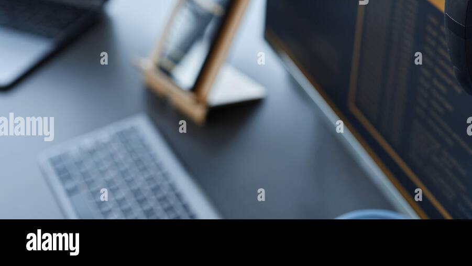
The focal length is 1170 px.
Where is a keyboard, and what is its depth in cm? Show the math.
Location: (123, 176)
Edges: (40, 159), (216, 213)
Size in the image = sqrt((216 - 40)**2 + (213 - 159)**2) = 184 px
Physical size ~ 16.8 cm
Depth = focal length * physical size / size in the image = 1170 * 16.8 / 184 = 106.8 cm
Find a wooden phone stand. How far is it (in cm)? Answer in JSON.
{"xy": [215, 65], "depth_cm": 116.6}
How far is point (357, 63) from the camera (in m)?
1.045
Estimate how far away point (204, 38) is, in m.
1.182
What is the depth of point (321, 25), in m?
1.103
